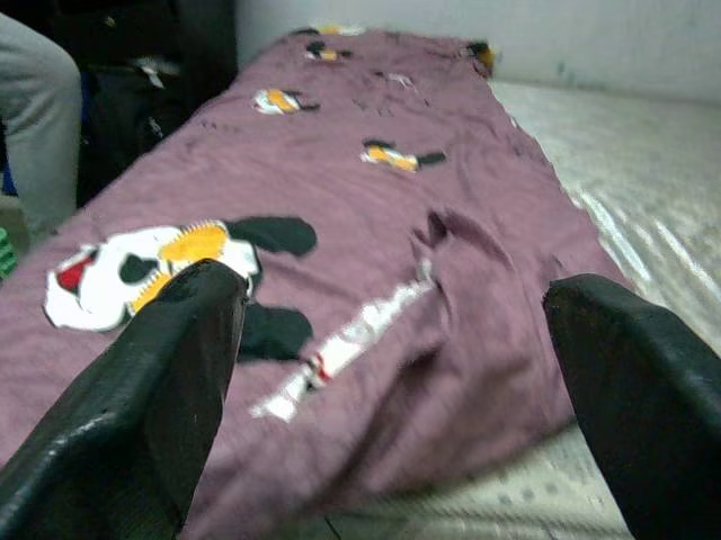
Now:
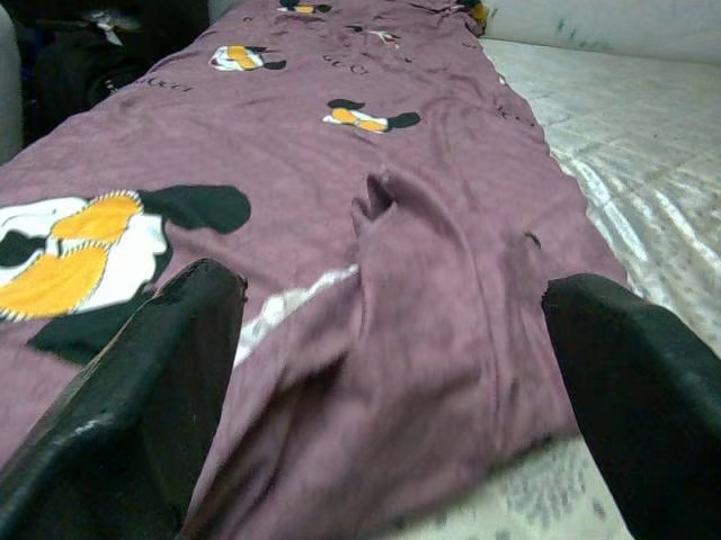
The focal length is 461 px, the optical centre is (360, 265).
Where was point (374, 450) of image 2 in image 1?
[463, 413]
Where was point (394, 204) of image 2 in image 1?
[450, 233]
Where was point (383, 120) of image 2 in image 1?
[413, 159]
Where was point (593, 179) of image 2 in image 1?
[600, 211]
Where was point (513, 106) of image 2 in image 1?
[525, 145]
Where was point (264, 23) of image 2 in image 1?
[294, 68]
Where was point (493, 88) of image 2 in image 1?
[506, 128]
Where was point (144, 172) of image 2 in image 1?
[221, 205]
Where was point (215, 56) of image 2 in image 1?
[257, 100]
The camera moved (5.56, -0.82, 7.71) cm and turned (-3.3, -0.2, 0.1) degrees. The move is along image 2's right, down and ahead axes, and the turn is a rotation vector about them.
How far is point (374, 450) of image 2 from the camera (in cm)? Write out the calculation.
Same point in image 1: (463, 413)
Lens distortion: small
Corrected for the turn = (463, 413) rotated by (3.3, 0.2, -0.1) degrees = (463, 384)
Shift in x = 463 - 374 = 89 px
Pixels from centre = 463 - 360 = 103 px
Depth = (focal length * move right - pixels from centre * move ahead) / shift = (461 * 5.56 - 103 * 7.71) / 89 = (2563.16 - 794.13) / 89 = 1769.03 / 89 = 19.9 cm
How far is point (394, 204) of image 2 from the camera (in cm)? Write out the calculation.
Same point in image 1: (450, 233)
Lens distortion: small
Corrected for the turn = (450, 233) rotated by (3.3, 0.2, -0.1) degrees = (452, 206)
Shift in x = 452 - 394 = 58 px
Pixels from centre = 452 - 360 = 92 px
Depth = (focal length * move right - pixels from centre * move ahead) / shift = (461 * 5.56 - 92 * 7.71) / 58 = (2563.16 - 709.32) / 58 = 1853.84 / 58 = 32.0 cm
